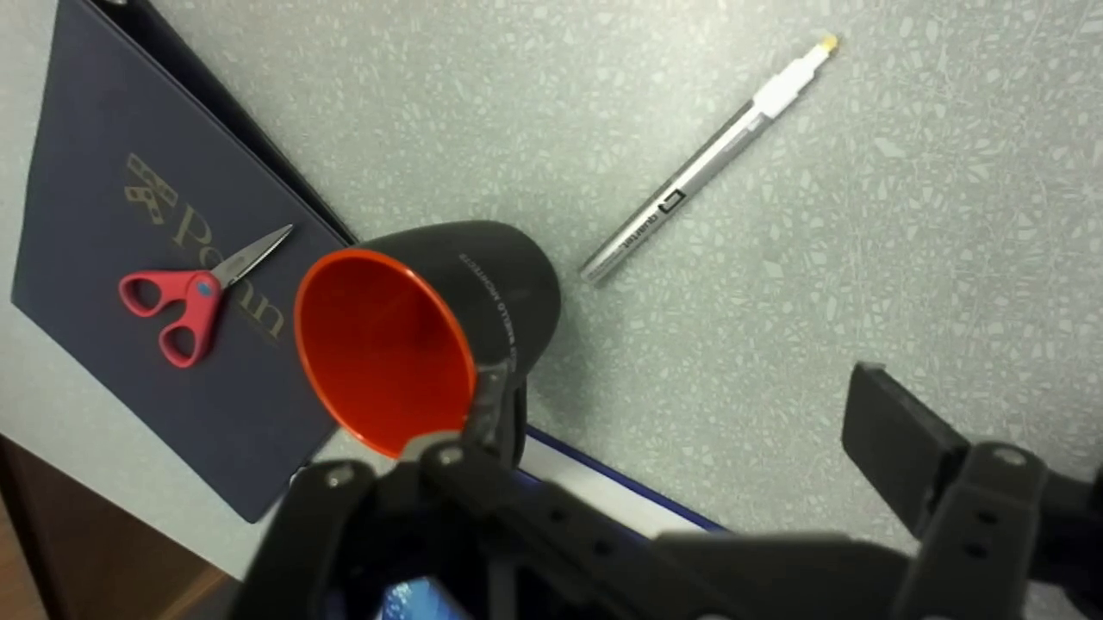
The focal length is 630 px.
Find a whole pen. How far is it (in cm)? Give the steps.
Location: (702, 168)
Edges: (588, 281), (835, 36)
Size in pixels = sqrt((835 - 588)^2 + (281 - 36)^2) = 348 px
Real size ≈ 13.2 cm
Depth = focal length * real size / size in pixels = 630 * 13.2 / 348 = 23.9 cm
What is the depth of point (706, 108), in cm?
23.4
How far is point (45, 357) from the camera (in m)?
0.591
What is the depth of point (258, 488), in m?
0.477
